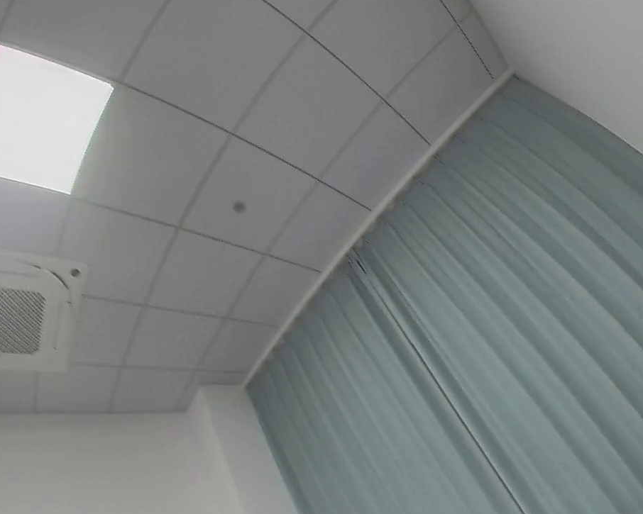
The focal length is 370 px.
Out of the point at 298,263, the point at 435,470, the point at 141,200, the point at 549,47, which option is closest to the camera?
the point at 549,47

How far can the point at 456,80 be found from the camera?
2.219 meters

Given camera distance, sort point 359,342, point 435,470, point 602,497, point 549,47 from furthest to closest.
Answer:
point 359,342, point 435,470, point 549,47, point 602,497

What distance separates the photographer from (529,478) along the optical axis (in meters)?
1.388

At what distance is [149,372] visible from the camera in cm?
280.8

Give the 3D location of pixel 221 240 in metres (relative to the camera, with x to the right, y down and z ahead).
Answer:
(-0.625, -0.114, 2.401)

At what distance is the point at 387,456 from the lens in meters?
2.051

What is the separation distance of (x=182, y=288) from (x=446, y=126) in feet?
6.646

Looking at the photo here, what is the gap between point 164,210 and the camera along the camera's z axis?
2.129 meters

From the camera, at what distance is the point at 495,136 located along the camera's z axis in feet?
7.244

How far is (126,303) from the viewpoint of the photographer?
237.2 centimetres

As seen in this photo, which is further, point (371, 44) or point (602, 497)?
point (371, 44)

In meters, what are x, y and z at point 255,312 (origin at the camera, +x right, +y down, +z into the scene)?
(-0.516, 0.407, 2.892)

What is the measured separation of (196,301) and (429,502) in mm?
2031

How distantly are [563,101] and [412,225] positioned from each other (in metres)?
1.241

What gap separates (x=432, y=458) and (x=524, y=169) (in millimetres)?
1798

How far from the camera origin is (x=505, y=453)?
5.012ft

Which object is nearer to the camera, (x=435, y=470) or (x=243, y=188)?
(x=435, y=470)

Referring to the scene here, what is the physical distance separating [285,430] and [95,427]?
159.8 cm

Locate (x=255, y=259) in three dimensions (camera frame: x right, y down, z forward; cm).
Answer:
(-44.3, 1.2, 259.6)

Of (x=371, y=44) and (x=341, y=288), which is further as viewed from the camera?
(x=341, y=288)

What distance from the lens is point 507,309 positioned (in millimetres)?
1788

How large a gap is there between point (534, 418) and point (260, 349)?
233.3cm
